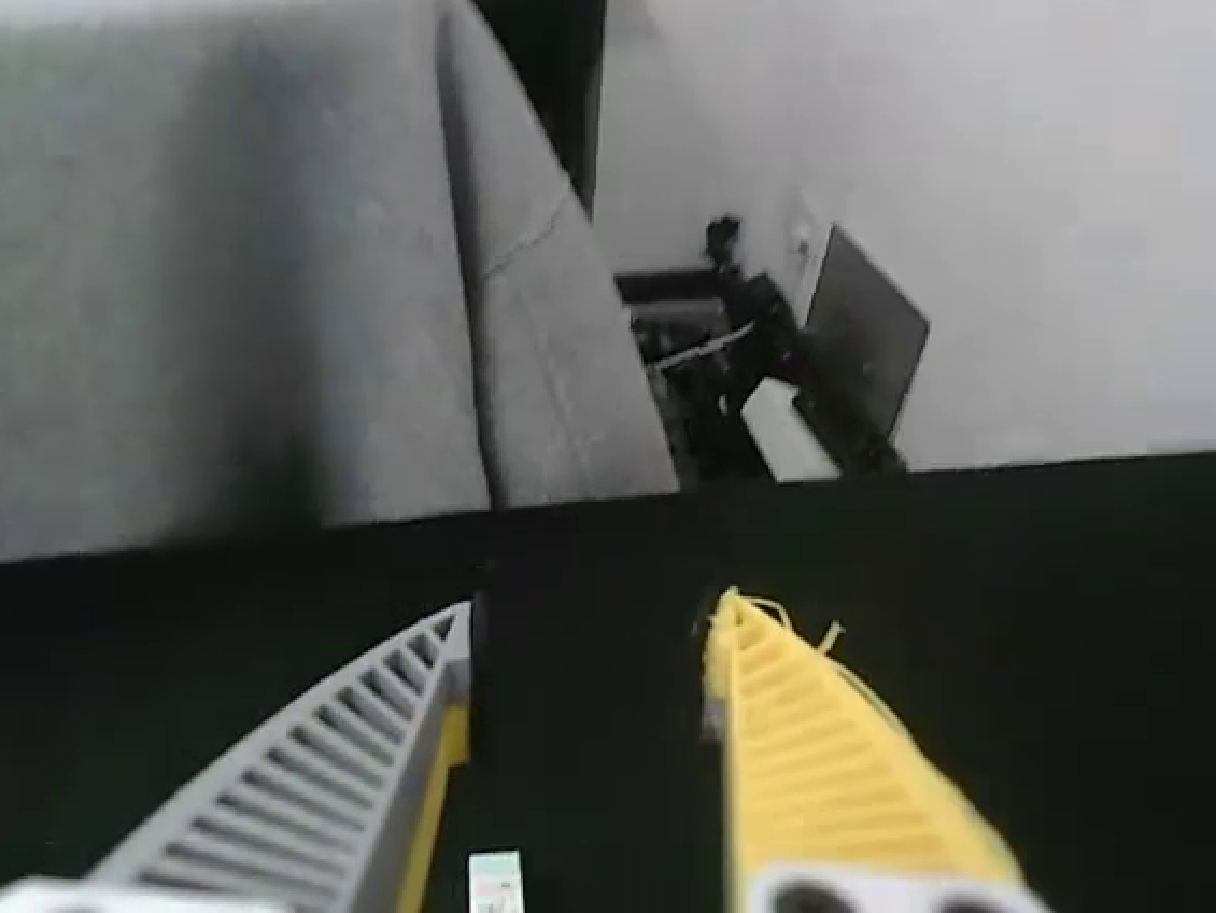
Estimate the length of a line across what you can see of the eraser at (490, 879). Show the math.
Physical span ~ 1.8 cm
Edges: (468, 879), (524, 879)
Apparent span = 524 - 468 = 56 px
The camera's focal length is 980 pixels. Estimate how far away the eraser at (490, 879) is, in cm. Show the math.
Depth = focal length * physical span / apparent span = 980 * 1.8 / 56 = 31.5 cm
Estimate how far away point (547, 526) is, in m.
0.427
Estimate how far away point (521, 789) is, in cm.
33.8
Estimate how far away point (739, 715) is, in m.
0.098
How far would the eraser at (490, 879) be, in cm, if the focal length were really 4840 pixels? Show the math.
Depth = focal length * physical span / apparent span = 4840 * 1.8 / 56 = 155.6 cm
